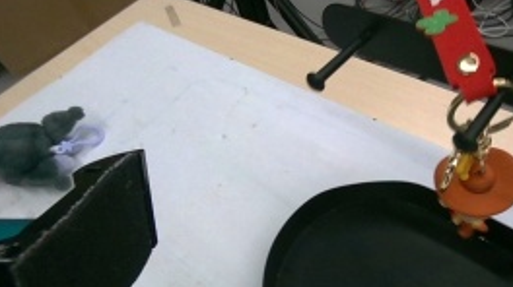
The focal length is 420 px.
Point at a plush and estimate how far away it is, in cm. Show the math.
Location: (22, 156)
Edges: (16, 123), (28, 184)
Apparent size = sqrt((28 - 16)**2 + (184 - 123)**2) = 62 px
Physical size ~ 6.1 cm
Depth = focal length * physical size / apparent size = 420 * 6.1 / 62 = 41.3 cm
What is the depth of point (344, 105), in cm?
43.5
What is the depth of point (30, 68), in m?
1.689
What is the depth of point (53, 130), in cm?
42.0
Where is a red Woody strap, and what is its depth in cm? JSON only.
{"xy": [447, 26], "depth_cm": 15.2}
